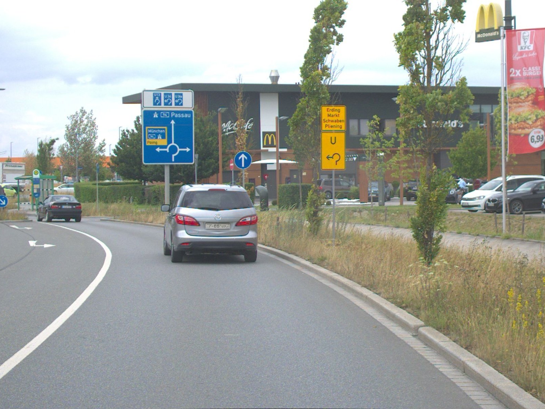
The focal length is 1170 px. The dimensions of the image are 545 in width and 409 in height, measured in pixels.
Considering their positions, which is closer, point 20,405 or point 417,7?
point 20,405

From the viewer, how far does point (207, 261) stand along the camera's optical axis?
77.1 feet

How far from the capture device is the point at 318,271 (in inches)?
824

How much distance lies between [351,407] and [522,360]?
5.97ft

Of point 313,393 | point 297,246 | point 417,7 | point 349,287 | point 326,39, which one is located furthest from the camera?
point 326,39

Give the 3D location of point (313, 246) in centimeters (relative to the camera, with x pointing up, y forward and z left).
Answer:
(-89, 2500, -87)

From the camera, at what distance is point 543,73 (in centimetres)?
3714

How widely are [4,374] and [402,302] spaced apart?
6143 mm

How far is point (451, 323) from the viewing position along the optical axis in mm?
11448

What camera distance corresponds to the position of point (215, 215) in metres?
22.7

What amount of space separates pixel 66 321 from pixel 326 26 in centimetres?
1763

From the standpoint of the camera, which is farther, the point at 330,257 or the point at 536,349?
the point at 330,257

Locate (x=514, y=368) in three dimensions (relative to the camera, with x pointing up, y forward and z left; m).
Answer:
(-1.26, 9.06, -1.88)

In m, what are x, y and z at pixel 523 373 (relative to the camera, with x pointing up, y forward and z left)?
(-1.26, 8.78, -1.89)

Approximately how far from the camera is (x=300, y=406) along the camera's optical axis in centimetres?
806

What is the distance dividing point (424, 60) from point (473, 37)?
3.03ft

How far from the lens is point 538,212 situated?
167ft

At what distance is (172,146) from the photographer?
5570 cm

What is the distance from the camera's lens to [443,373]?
373 inches

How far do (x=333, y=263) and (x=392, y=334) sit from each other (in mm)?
9337

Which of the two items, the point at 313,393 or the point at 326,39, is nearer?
the point at 313,393

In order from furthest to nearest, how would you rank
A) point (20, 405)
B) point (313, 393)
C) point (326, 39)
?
point (326, 39)
point (313, 393)
point (20, 405)

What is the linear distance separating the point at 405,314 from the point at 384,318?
488 millimetres
